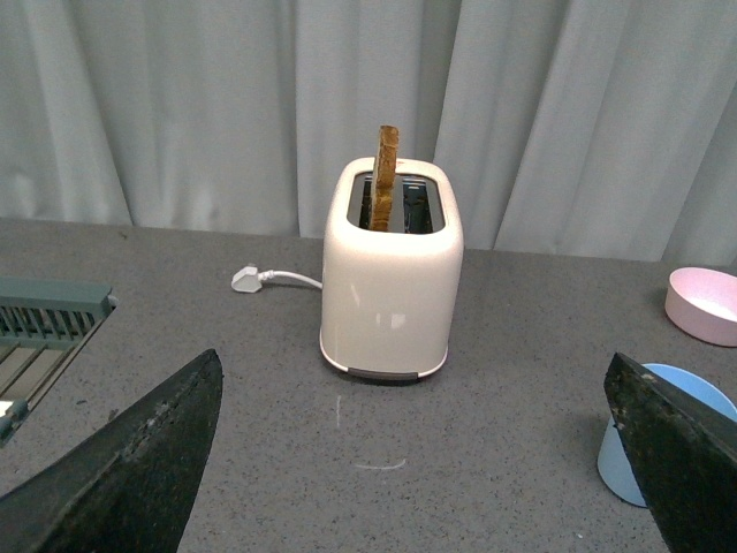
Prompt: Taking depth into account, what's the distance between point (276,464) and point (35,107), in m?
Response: About 0.618 metres.

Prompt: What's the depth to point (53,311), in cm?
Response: About 57.3 centimetres.

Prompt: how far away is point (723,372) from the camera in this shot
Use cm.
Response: About 51.8 centimetres.

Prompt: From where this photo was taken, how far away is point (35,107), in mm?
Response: About 644 millimetres.

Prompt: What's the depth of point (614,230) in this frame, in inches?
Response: About 27.2 inches.

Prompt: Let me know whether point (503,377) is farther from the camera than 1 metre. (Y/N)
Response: N.

